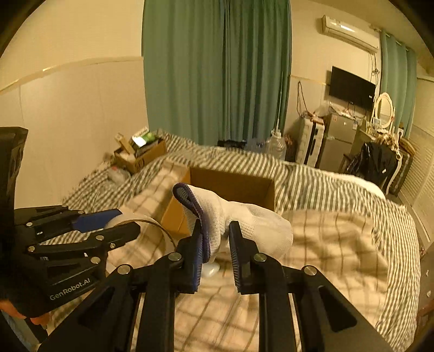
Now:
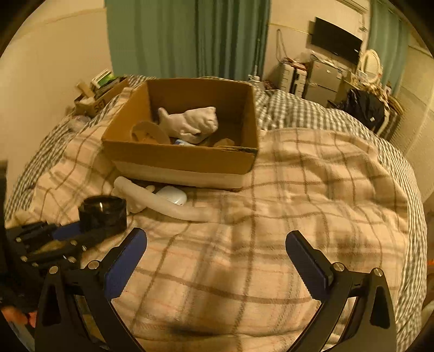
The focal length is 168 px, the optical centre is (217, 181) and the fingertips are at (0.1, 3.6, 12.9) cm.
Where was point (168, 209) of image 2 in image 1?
[207, 277]
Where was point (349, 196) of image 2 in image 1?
[338, 268]
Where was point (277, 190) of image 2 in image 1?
[284, 264]
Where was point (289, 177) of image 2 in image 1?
[294, 255]
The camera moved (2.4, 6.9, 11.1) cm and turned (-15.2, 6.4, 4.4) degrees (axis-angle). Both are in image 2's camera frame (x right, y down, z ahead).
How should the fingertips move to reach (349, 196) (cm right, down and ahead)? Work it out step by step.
In image 1: (338, 268)
Lens distortion: too large to triangulate
Depth by eye ≈ 21.2 cm
Right of the camera ≈ 21.9 cm
Down from the camera ≈ 2.4 cm
From the fingertips = (right, down, depth) − fingertips = (21.9, 2.4, 21.2) − (0.1, 3.6, 12.9) = (21.8, -1.2, 8.3) cm
If I closed now, would that point be between the fingertips? no
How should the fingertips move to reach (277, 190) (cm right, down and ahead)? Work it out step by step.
In image 1: (284, 264)
Lens distortion: too large to triangulate
Depth by eye ≈ 25.9 cm
Right of the camera ≈ 9.8 cm
Down from the camera ≈ 1.4 cm
From the fingertips = (right, down, depth) − fingertips = (9.8, 1.4, 25.9) − (0.1, 3.6, 12.9) = (9.7, -2.2, 13.0) cm
If I closed now, would that point be between the fingertips? no
